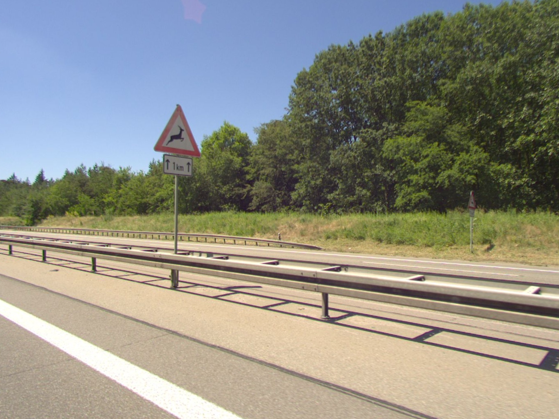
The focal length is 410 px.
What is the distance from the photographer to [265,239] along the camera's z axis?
3507cm

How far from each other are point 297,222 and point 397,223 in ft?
32.7

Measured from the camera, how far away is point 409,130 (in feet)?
129

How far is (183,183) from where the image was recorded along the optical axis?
2375 inches

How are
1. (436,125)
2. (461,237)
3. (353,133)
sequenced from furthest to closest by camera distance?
(353,133) > (436,125) > (461,237)

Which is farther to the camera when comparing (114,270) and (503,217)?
(503,217)

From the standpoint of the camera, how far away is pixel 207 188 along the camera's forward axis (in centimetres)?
5927

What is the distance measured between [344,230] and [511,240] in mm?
11062

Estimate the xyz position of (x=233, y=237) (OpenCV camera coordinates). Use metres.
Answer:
(-3.86, 2.27, 34.34)

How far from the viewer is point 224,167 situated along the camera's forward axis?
5776 cm

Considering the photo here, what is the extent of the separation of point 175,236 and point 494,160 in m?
29.6

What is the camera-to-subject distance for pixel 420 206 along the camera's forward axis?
33260mm

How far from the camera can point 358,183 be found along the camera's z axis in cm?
4074

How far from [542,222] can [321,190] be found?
79.0 ft

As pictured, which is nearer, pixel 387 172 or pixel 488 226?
pixel 488 226

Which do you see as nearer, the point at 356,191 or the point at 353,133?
the point at 353,133

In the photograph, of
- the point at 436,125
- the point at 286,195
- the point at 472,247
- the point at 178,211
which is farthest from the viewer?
the point at 178,211

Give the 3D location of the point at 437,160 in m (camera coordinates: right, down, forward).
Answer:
(12.79, -3.82, 32.83)

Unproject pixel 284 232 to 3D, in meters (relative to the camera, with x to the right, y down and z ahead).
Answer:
(0.41, 1.91, 34.86)

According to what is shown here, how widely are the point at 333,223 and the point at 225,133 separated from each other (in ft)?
112

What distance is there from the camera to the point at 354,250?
27086 mm

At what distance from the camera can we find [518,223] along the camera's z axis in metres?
23.7

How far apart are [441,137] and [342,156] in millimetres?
9400
